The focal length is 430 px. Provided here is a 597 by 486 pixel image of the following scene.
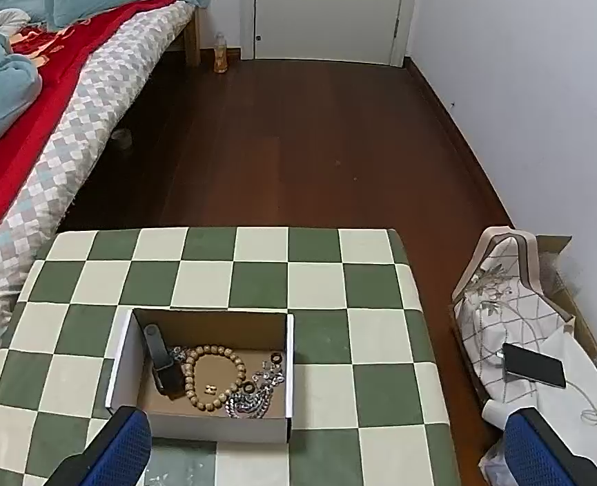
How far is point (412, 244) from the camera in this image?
1.255 meters

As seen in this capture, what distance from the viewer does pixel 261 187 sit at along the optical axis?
140.8cm

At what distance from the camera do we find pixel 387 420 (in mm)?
421

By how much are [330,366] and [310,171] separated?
42.90 inches

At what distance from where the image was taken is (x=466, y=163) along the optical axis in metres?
1.540

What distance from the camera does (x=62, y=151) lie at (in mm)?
769

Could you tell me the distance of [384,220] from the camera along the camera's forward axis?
132.2cm

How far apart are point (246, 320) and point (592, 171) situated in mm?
882

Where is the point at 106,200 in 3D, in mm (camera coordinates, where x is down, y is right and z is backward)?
(-156, -650, -1341)

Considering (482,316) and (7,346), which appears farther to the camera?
(482,316)

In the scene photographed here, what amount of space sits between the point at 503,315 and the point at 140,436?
34.01 inches

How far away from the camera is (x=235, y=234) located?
0.614m

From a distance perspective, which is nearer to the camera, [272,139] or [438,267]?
[438,267]

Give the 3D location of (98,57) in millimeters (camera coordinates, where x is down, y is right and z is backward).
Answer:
(-561, -596, -1085)

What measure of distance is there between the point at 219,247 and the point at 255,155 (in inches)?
39.50

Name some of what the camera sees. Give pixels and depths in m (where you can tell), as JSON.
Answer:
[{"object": "dark watch", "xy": [164, 366], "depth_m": 0.410}, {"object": "phone", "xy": [533, 363], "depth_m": 0.729}, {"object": "open cardboard box", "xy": [206, 428], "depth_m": 0.368}, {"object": "bead bracelet", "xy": [216, 376]}]

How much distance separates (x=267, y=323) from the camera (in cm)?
44.6

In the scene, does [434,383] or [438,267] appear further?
[438,267]
